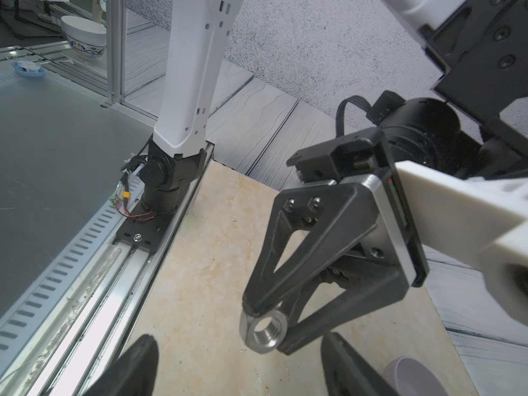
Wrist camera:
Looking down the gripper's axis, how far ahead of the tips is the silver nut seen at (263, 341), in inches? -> 0.7
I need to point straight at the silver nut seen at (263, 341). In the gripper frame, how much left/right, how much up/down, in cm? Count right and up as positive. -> 1.2, -2.8
